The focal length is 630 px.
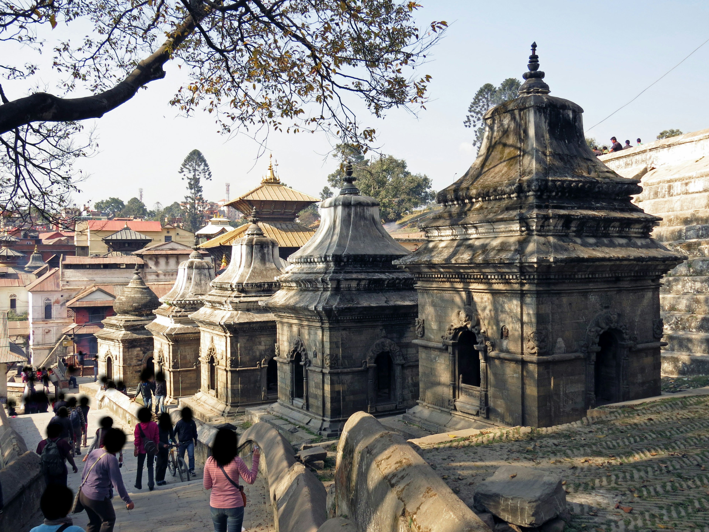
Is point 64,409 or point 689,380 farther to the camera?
point 689,380

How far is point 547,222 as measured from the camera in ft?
32.7

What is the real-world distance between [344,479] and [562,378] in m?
4.79

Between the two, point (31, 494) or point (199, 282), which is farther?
point (199, 282)

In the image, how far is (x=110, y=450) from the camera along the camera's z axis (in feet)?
23.5

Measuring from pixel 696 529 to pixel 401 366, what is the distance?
32.8 feet

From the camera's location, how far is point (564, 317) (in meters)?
9.93

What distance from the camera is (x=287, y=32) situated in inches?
331

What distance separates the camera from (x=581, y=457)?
783 cm

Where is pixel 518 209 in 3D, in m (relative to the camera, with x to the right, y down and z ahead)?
(2.67, -0.92, 10.24)

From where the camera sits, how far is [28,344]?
45719 mm

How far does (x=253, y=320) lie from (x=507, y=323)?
31.9 feet

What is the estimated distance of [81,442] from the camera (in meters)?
17.7

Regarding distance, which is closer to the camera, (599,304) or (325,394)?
(599,304)

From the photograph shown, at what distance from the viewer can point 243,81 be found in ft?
31.3

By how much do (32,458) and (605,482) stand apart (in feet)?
28.3

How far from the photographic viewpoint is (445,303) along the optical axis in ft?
37.6

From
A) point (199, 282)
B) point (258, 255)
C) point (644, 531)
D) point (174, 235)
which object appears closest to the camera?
point (644, 531)

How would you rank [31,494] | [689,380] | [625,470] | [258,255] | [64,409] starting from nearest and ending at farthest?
[625,470] < [31,494] < [64,409] < [689,380] < [258,255]

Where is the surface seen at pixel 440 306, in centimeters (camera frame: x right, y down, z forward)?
(159, 75, 1160)

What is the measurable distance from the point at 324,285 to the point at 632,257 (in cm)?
694

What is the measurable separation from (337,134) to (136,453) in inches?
257

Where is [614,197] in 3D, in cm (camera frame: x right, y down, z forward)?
(452, -119, 1092)
